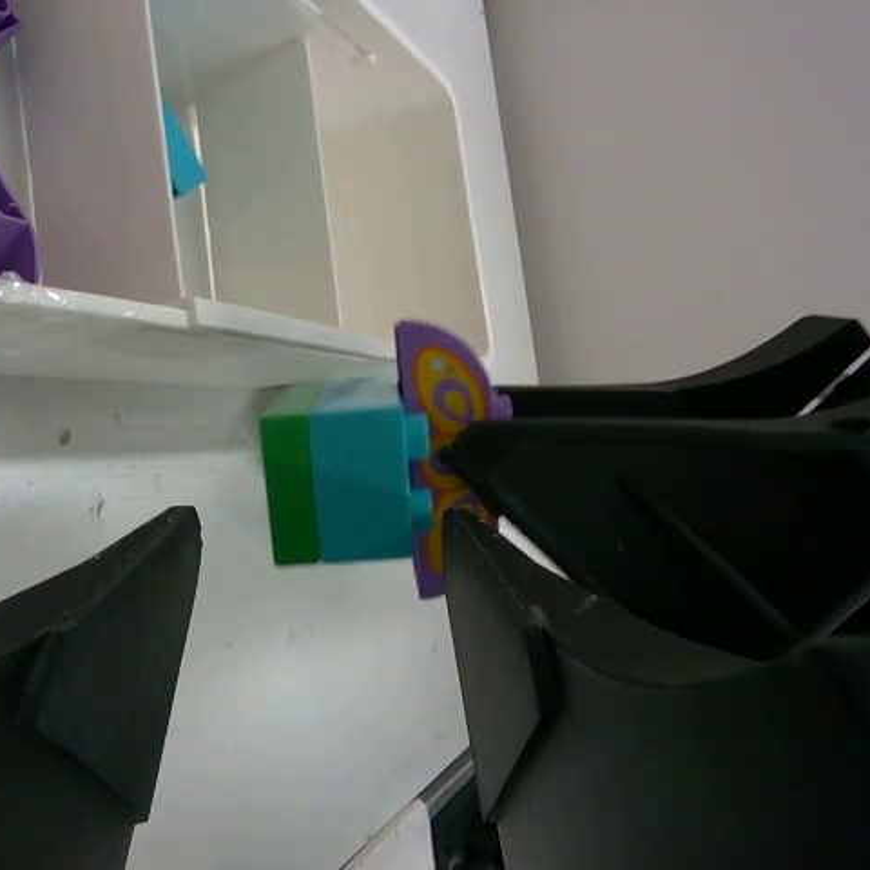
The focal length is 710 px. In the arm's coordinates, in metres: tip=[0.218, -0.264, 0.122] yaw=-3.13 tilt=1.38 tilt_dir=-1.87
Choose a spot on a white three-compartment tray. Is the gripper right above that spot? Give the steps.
White three-compartment tray: at (327, 231)
Spot straight below the gripper: (329, 522)
Offset right in the picture ≈ 0.069 m
Offset up in the picture ≈ 0.132 m
Picture right, in the arm's axes = (cos(yaw), sin(yaw)) = (cos(-3.13), sin(-3.13)) = (-1.000, -0.012)
Picture up, in the arm's axes = (-sin(yaw), cos(yaw)) = (0.012, -1.000)
Move = offset right · picture right + offset up · picture up = 0.069 · (-1.000, -0.012) + 0.132 · (0.012, -1.000) = (-0.067, -0.133) m
Target = tip + move = (0.218, -0.264) + (-0.067, -0.133) = (0.151, -0.397) m
Length of the move = √((-0.067)² + (-0.133)²) = 0.149 m
Lined up (within 0.02 m)? 0.149 ≥ 0.02, so no
